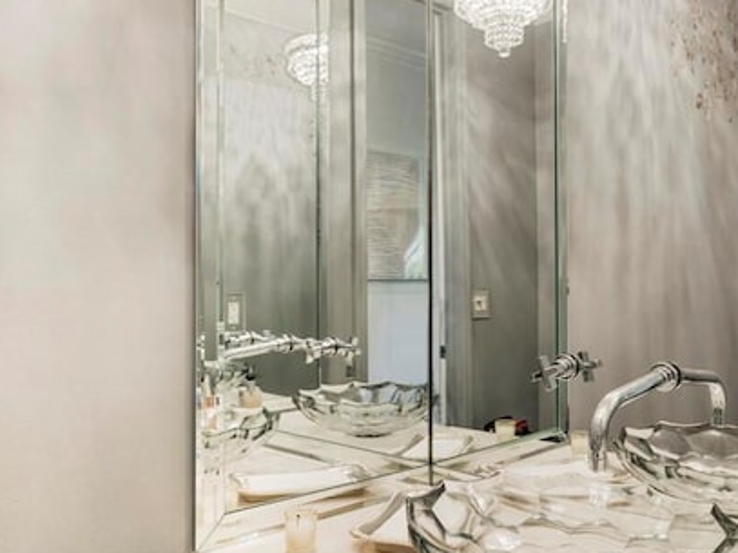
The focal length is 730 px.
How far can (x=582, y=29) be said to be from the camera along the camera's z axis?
1.74m

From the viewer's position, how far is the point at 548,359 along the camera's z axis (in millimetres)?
1732

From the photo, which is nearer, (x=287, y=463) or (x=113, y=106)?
(x=113, y=106)

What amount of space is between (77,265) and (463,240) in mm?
959

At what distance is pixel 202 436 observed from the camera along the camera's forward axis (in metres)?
1.26

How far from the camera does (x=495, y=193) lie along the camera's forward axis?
185 cm

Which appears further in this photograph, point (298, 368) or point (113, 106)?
point (298, 368)

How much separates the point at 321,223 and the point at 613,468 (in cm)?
76

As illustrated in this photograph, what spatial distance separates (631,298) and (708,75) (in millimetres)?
455

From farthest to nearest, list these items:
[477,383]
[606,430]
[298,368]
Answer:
[477,383] > [298,368] > [606,430]

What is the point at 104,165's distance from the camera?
1.15 meters

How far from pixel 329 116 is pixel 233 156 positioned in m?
0.31

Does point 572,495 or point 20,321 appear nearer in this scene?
point 20,321

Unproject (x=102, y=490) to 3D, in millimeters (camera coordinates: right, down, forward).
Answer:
(-415, 335, 1137)

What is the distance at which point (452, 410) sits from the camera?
5.66ft

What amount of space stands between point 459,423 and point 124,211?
94cm

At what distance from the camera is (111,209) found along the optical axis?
1152mm

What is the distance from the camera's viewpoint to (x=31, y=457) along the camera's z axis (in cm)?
106

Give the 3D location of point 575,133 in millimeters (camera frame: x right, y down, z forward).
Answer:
(501, -345, 1765)

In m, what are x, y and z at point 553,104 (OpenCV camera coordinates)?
(0.47, -0.43, 1.84)

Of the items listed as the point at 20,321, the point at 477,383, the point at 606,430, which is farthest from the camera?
the point at 477,383

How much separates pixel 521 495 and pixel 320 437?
1.46 feet

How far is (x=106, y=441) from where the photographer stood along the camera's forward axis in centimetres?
114
